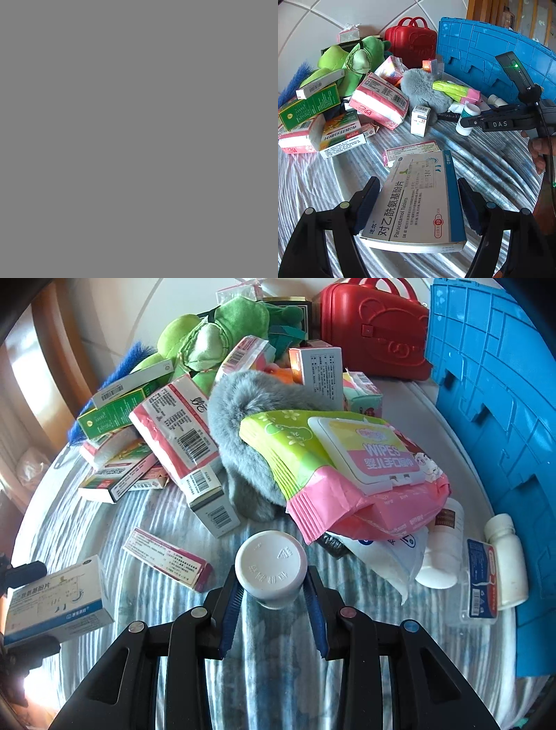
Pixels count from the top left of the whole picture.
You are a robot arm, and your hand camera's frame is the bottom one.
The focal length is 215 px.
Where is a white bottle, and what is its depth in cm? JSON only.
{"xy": [271, 570], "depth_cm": 9.5}
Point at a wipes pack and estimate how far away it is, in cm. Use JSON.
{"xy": [347, 466], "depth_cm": 10.9}
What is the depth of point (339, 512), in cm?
7.9
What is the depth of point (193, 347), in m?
0.23
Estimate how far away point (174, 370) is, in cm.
24.1
